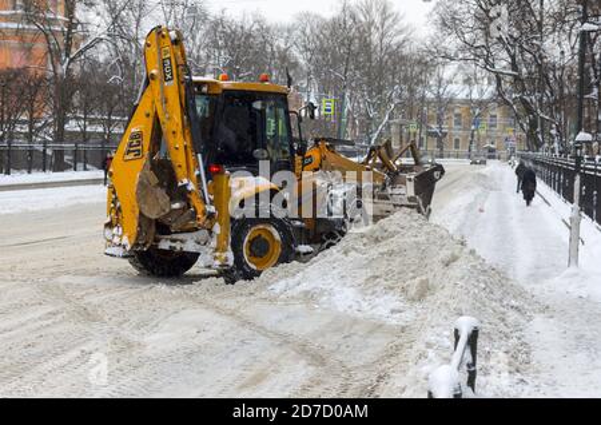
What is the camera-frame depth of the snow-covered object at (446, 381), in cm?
457.6
